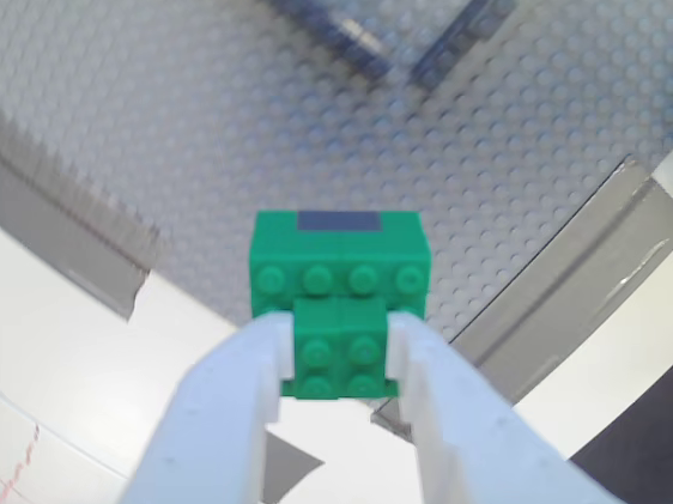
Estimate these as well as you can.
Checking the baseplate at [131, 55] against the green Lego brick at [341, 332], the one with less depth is the green Lego brick.
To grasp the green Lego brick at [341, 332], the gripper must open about 1.6 cm.
